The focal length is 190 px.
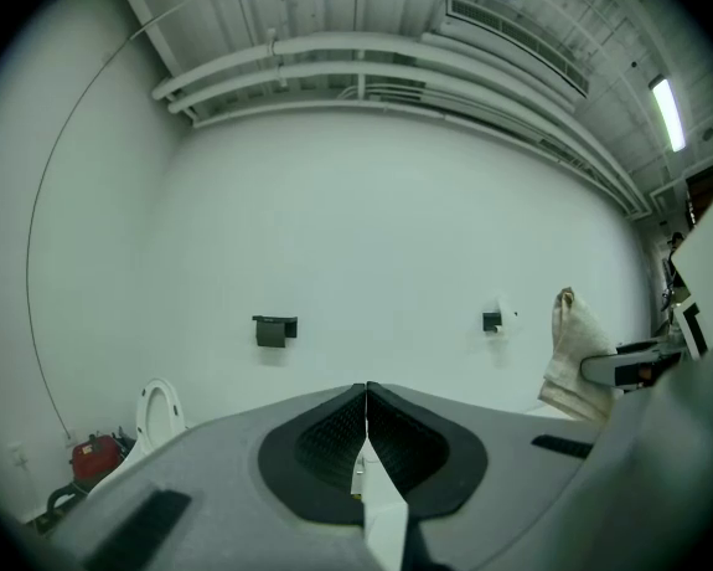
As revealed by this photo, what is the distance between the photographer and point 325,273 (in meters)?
0.89

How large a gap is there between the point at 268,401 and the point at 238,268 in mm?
681

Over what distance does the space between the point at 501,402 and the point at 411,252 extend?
3.331ft

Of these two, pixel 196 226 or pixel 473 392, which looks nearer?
pixel 473 392

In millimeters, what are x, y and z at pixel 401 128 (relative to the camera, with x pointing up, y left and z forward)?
(1085, -304, 1060)

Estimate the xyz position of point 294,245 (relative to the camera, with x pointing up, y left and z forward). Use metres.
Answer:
(0.202, 0.309, 0.901)

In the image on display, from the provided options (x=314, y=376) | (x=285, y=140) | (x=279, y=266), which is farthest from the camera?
(x=285, y=140)

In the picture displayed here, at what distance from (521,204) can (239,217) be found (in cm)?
182.7

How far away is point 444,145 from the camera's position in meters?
1.05

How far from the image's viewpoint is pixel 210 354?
79.4 centimetres

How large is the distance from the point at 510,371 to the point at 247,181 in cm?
190.2

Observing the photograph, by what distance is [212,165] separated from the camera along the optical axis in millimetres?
967

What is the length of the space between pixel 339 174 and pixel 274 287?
2.343 ft

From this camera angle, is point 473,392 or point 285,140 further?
point 285,140

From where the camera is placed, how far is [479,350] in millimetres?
856

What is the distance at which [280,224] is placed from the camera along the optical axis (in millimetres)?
916

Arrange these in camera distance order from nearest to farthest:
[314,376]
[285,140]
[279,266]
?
[314,376] < [279,266] < [285,140]

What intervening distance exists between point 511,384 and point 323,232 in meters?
1.36

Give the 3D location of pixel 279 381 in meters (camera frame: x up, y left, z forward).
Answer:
(-0.456, 0.366, 0.794)

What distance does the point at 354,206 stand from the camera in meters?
0.95

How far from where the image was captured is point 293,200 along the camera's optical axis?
940mm

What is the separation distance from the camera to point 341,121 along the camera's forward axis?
1052 millimetres

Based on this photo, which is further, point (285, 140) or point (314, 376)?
point (285, 140)
